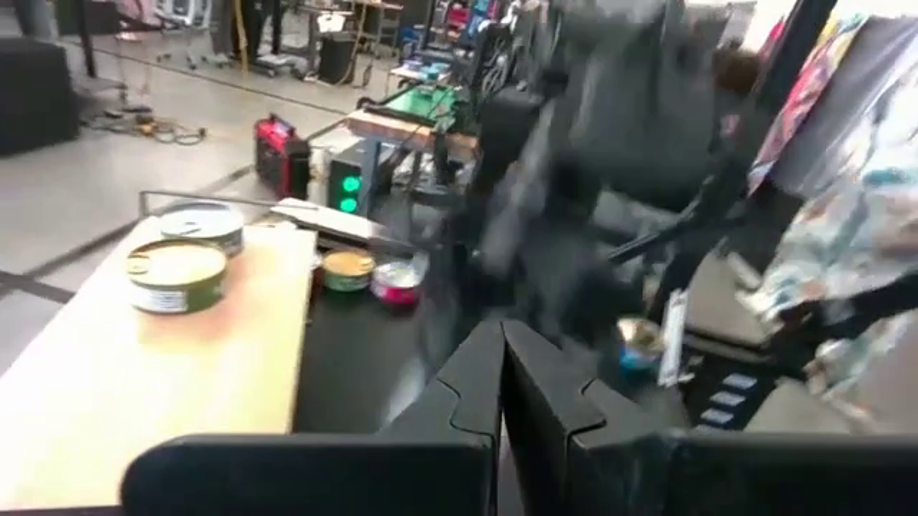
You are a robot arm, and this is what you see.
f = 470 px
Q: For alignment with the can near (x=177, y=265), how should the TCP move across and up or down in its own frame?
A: You'd move 28.3 cm to the left and 9.8 cm down.
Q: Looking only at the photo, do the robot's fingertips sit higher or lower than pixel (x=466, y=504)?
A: In the photo, the robot's fingertips appear higher than pixel (x=466, y=504).
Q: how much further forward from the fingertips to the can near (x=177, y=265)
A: Around 31.4 cm forward.
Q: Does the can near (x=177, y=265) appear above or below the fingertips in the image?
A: In the image, the can near (x=177, y=265) is above the fingertips.
